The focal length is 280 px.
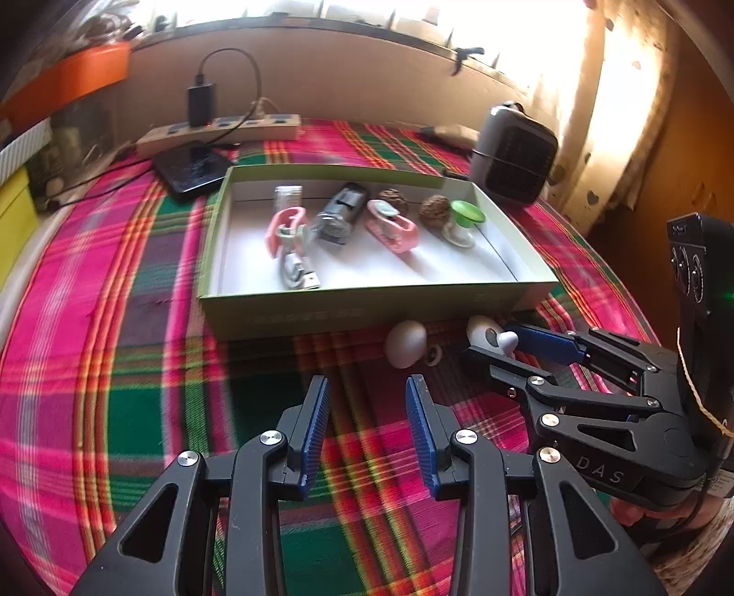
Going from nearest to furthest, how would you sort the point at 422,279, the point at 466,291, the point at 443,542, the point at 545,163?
the point at 443,542, the point at 466,291, the point at 422,279, the point at 545,163

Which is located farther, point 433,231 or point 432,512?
point 433,231

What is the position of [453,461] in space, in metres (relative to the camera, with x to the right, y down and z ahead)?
(0.025, 0.043, 0.071)

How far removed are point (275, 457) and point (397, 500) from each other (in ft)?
0.228

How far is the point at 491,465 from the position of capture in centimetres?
6.3

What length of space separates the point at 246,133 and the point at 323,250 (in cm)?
27.1

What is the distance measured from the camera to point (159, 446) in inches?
3.76

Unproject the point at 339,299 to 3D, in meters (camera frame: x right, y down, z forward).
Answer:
(-0.013, -0.006, 0.134)

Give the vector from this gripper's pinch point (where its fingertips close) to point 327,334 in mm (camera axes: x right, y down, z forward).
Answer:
(-22, -22, 24)

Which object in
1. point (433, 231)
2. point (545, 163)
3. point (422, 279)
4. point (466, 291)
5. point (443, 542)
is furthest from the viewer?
point (545, 163)

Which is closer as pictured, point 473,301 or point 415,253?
point 473,301

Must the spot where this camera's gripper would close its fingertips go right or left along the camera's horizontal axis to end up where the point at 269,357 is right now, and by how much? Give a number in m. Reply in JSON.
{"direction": "left", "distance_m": 0.051}

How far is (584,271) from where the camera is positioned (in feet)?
0.963

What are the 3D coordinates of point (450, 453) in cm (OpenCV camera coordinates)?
(2.4, 4.2, 7.3)

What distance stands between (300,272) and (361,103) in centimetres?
50.9

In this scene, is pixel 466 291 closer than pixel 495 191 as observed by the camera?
Yes

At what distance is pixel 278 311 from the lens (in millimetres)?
129

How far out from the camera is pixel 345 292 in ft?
0.431

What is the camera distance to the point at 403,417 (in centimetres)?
13.5

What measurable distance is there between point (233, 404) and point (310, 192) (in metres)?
0.183

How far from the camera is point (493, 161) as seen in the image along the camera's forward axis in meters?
0.288

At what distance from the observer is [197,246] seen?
0.582 ft

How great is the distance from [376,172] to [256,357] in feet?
0.618

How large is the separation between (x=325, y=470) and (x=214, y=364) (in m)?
0.077

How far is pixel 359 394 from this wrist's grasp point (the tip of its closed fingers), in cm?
1.1

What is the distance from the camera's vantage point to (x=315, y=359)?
0.145m

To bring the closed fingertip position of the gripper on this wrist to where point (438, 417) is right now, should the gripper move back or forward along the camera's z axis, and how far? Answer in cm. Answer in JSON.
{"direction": "back", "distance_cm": 4.3}
